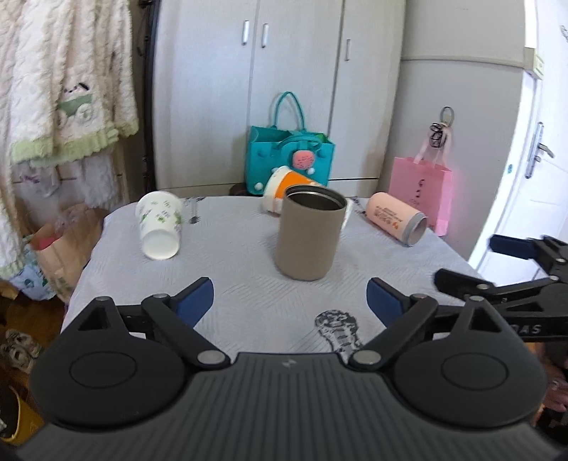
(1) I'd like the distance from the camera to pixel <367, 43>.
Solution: I'd say 919 millimetres.
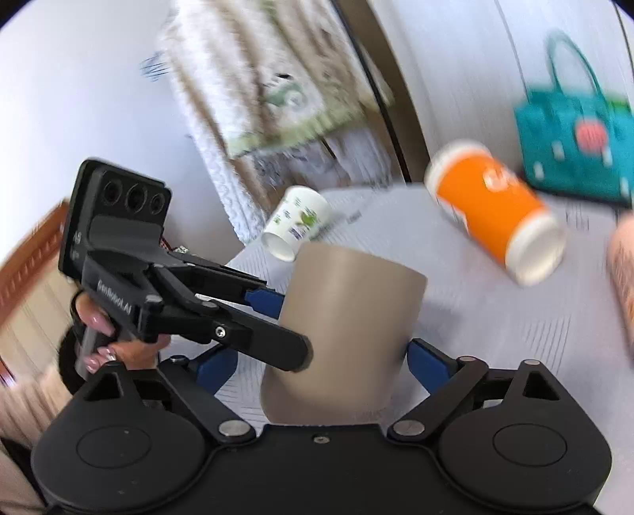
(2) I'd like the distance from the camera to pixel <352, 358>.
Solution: I'd say 124 millimetres.
